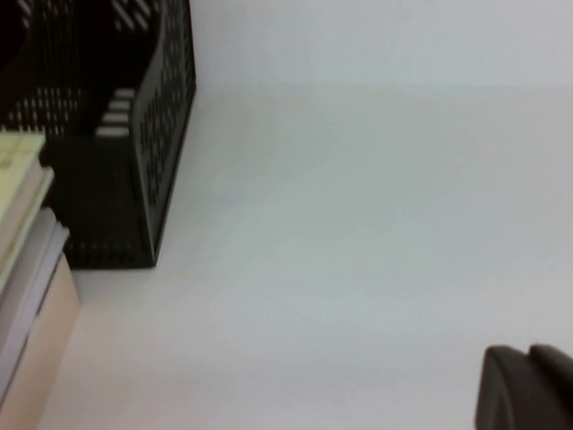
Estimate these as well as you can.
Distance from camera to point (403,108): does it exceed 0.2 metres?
yep
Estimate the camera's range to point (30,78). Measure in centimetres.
Roughly 44.3 centimetres.
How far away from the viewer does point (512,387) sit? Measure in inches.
About 3.8 inches.
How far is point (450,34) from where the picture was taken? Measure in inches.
Approximately 21.9 inches.
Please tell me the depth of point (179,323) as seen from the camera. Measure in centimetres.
Close to 33.1 centimetres.
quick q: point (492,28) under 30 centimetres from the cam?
nope
